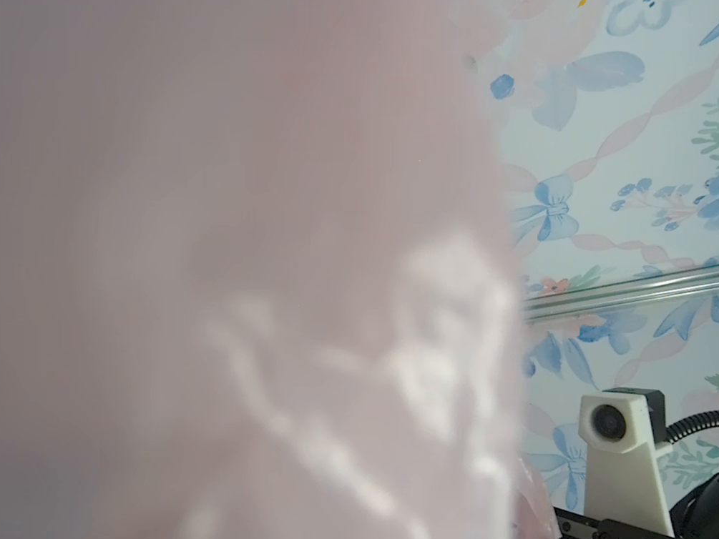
The point at (x=491, y=82) appears at a camera distance of 23.8 in.
The camera sees the point at (x=639, y=353) at a depth of 34.7 in.
The segment joining the point at (x=652, y=275) and the point at (x=491, y=82) has a length of 21.0 in.
Of the point at (x=676, y=129) and the point at (x=569, y=33), the more remote from the camera is the point at (x=676, y=129).
Of the point at (x=676, y=90) and the point at (x=652, y=275), the lower depth value goes to the point at (x=676, y=90).
The camera's distance to the point at (x=582, y=217) comes out to 31.2 in.
